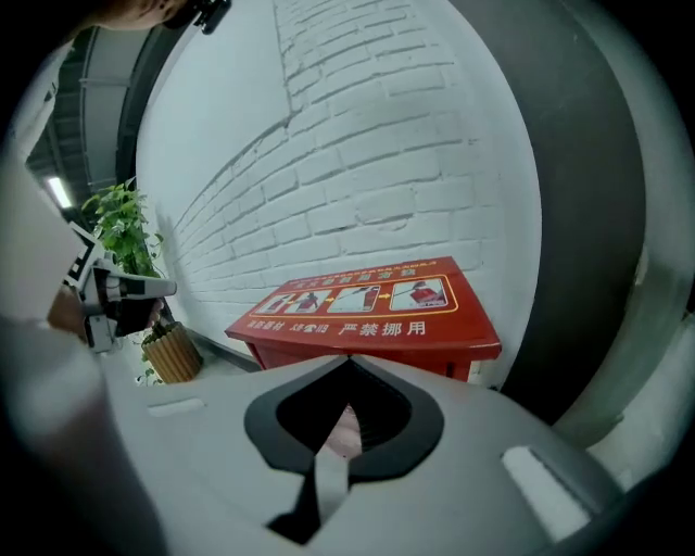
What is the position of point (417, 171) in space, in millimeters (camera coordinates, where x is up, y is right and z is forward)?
(197, 127, 261)

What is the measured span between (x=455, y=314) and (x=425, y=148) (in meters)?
0.294

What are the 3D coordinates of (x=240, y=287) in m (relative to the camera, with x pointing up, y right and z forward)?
(-0.042, -0.442, 0.596)

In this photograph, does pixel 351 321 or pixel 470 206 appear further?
pixel 470 206

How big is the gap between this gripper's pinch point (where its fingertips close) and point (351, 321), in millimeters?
54

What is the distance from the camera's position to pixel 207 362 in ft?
3.449

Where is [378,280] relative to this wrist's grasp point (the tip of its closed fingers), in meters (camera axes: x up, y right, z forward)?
(0.048, 0.047, 0.118)

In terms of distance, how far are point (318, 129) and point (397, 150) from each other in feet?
0.605

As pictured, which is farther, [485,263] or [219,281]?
[219,281]

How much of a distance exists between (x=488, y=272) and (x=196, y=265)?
124.1cm

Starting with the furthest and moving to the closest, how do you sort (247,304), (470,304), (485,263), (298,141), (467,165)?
(247,304) → (298,141) → (485,263) → (467,165) → (470,304)

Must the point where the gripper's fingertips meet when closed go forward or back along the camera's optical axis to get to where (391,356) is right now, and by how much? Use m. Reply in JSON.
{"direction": "forward", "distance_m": 0.020}

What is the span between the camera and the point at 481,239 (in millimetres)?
260

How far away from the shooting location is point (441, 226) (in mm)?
283

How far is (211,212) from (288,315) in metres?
0.640

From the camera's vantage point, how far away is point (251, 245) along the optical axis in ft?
1.601

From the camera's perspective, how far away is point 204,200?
0.510 meters

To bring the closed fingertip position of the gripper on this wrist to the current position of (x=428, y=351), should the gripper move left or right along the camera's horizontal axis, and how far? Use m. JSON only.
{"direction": "right", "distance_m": 0.070}

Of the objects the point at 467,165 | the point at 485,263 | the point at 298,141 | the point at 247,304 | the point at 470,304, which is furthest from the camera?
the point at 247,304

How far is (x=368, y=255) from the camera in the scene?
1.177 feet

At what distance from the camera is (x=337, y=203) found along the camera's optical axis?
0.341m

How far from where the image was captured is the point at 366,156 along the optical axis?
283 millimetres

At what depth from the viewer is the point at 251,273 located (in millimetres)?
537

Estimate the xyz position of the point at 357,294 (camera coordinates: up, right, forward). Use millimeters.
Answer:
(-23, 11, 205)

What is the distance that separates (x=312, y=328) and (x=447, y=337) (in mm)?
131

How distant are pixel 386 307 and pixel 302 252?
319 mm

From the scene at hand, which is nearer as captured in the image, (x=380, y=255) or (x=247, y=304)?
(x=380, y=255)
